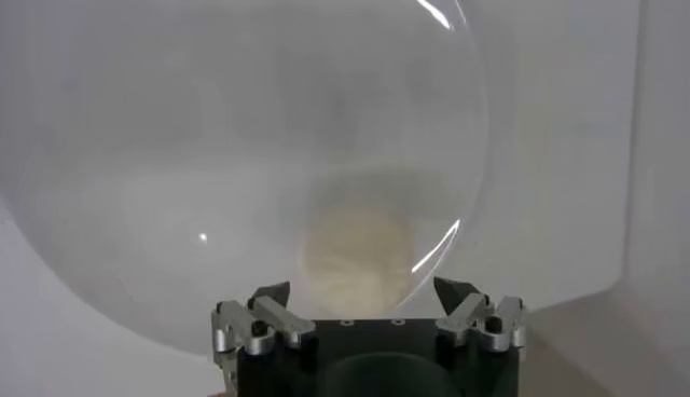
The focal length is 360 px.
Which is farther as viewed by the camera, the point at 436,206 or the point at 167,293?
the point at 436,206

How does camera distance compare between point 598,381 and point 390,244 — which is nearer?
point 390,244

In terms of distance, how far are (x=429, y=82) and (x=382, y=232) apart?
12.2 centimetres

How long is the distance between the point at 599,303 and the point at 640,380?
9.1 centimetres

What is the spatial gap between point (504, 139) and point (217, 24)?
243 millimetres

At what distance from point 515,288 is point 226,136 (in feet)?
0.967

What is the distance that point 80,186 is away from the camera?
21.5 cm

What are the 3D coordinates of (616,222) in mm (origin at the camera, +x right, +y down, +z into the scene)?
(282, 19, 370)

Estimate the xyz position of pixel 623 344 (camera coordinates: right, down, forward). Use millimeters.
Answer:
(312, 158, 397)

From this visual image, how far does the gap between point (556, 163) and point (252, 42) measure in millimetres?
287

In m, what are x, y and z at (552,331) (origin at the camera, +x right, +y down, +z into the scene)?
(0.223, 0.138, 0.384)

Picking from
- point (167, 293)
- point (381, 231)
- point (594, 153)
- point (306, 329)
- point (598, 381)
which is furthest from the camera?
point (598, 381)

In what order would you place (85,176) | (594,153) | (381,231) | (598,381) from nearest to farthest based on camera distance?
(85,176) < (381,231) < (594,153) < (598,381)

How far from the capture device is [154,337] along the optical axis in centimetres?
24.4

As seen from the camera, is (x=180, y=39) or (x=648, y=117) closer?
(x=180, y=39)

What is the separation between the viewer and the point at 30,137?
202mm

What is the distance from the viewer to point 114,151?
219 millimetres

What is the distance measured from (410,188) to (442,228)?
0.155ft

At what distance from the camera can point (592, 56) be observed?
0.326 m

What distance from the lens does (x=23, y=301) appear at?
219 millimetres

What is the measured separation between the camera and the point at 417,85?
0.272 m

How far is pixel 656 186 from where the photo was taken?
35.2 cm

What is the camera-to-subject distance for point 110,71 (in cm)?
21.2
